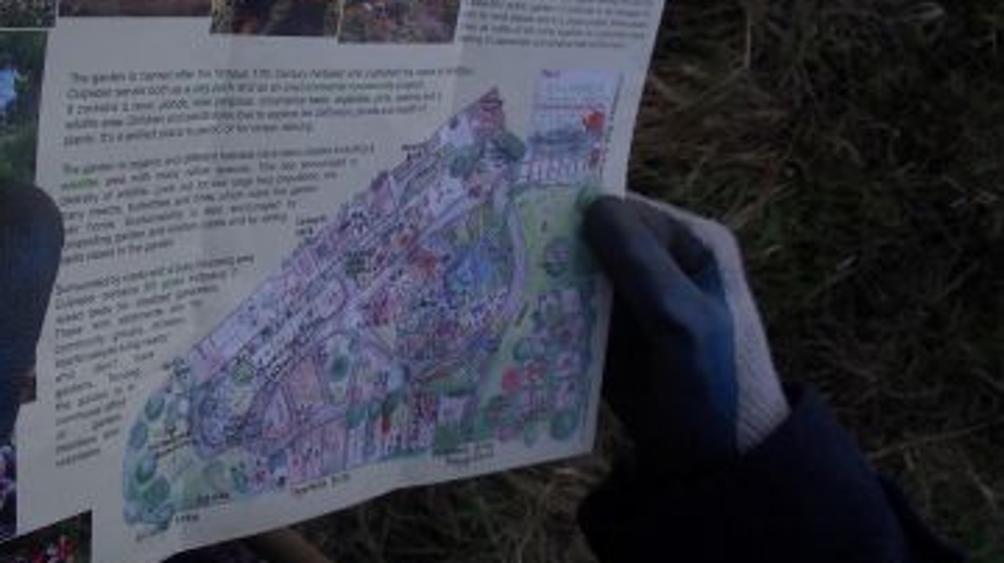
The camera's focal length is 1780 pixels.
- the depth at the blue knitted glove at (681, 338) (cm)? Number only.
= 68.5
